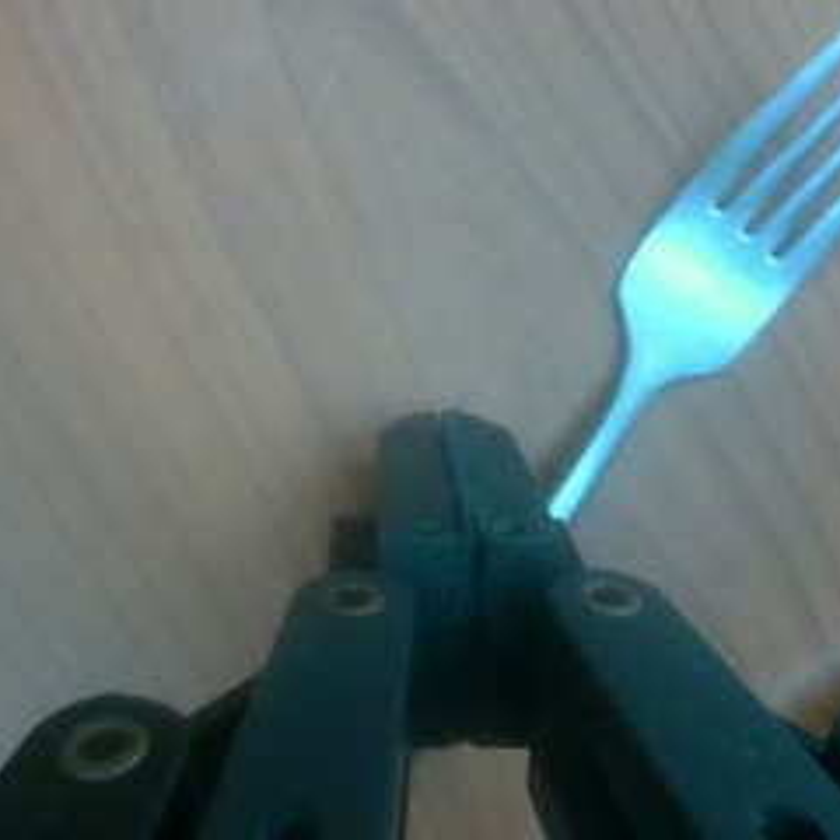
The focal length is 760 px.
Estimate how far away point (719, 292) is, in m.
0.12
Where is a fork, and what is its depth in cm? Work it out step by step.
Pixel: (743, 236)
Endpoints: (694, 175), (804, 278)
Apparent span = sqrt((804 - 694)^2 + (278 - 175)^2) = 151 px
True span: about 2.5 cm
Depth = focal length * true span / apparent span = 760 * 2.5 / 151 = 12.6 cm
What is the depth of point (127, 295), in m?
0.11
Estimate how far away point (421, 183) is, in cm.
11.6
